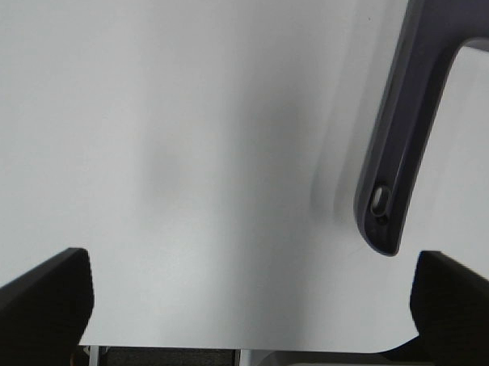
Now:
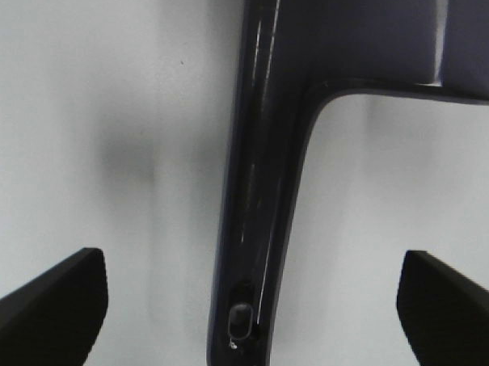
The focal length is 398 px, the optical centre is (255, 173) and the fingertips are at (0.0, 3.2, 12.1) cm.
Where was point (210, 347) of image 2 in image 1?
[363, 212]
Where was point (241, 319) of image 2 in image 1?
[381, 200]
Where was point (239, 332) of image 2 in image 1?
[379, 211]
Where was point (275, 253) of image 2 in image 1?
[411, 156]
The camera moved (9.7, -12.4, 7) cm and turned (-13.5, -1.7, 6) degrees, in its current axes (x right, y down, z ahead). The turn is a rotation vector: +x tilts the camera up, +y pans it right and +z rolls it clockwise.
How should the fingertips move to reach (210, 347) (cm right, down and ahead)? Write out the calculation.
Same point in image 1: (363, 212)
Lens distortion: small
With the camera's turn undone = (363, 212) rotated by (13.5, 1.7, -6) degrees = (375, 105)
Parallax in y = 105 − 347 = -242 px
Pixels from centre = 105 − 173 = -68 px
Depth = (focal length × move down − pixels from centre × move ahead) ÷ parallax = (398 × (-12.4) − (-68) × 7) ÷ (-242) = (-4935.2 − (-476)) ÷ (-242) = -4459.2 ÷ (-242) = 18.4 cm
Right of the camera = (x − centre x) × depth ÷ focal length = (210 − 255) × 18.4 ÷ 398 = -2.1 cm
Down from the camera = (y − centre y) × depth ÷ focal length = (347 − 173) × 18.4 ÷ 398 = 8.0 cm
Offset = (right, down, depth) − fingertips = (-2.1, 8.0, 18.4) − (0.0, 3.2, 12.1) = (-2.1, 4.8, 6.3) cm
Between the fingers? no
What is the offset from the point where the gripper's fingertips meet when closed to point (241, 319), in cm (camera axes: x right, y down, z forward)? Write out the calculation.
Same point in image 1: (381, 200)
Lens distortion: small
With the camera's turn undone = (381, 200) rotated by (13.5, 1.7, -6) degrees = (393, 91)
Parallax in y = 91 − 319 = -228 px
Pixels from centre = 91 − 173 = -82 px
Depth = (focal length × move down − pixels from centre × move ahead) ÷ parallax = (398 × (-12.4) − (-82) × 7) ÷ (-228) = (-4935.2 − (-574)) ÷ (-228) = -4361.2 ÷ (-228) = 19.1 cm
Right of the camera = (x − centre x) × depth ÷ focal length = (241 − 255) × 19.1 ÷ 398 = -0.7 cm
Down from the camera = (y − centre y) × depth ÷ focal length = (319 − 173) × 19.1 ÷ 398 = 7.0 cm
Offset = (right, down, depth) − fingertips = (-0.7, 7.0, 19.1) − (0.0, 3.2, 12.1) = (-0.7, 3.8, 7.0) cm
Between the fingers? no
